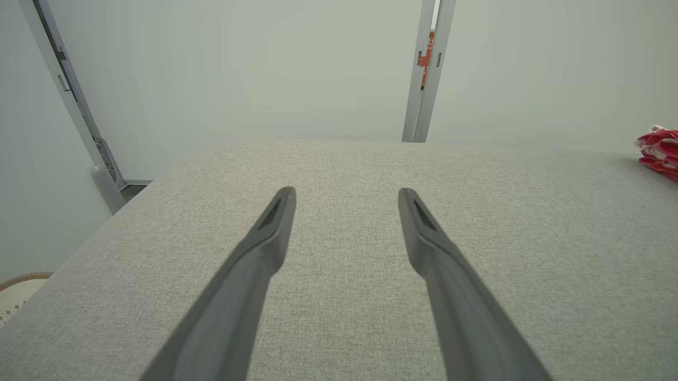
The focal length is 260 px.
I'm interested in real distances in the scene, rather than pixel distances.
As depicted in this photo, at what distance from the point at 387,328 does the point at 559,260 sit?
0.19 meters

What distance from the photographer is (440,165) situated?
1.293 feet

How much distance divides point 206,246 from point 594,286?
36.3 cm

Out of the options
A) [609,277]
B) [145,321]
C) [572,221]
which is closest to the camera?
[145,321]

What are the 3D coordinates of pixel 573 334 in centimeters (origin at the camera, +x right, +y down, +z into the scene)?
(18.1, 11.7, 18.7)

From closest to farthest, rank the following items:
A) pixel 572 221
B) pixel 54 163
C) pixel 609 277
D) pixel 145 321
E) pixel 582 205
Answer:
pixel 145 321, pixel 609 277, pixel 572 221, pixel 582 205, pixel 54 163

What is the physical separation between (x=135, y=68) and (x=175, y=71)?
11.5 centimetres

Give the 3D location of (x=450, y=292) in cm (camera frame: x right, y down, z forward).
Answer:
(2.8, 2.8, 6.3)

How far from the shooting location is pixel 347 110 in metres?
0.75

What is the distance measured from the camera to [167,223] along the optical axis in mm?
285

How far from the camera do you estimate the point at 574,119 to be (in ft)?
2.46

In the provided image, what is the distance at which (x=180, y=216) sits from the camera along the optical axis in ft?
0.97

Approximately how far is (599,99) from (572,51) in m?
0.19

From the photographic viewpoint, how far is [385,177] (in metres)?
0.36

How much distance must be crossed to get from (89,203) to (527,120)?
1226mm

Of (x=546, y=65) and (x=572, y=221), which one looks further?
(x=546, y=65)

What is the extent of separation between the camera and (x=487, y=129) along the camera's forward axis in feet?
2.54

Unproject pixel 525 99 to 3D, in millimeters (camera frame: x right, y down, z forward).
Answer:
(536, -239, 723)

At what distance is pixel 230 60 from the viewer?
68.5 cm

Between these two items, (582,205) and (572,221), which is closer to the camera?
(572,221)

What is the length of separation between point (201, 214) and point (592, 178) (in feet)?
1.81

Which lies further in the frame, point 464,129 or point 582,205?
point 464,129

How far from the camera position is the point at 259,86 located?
720 mm
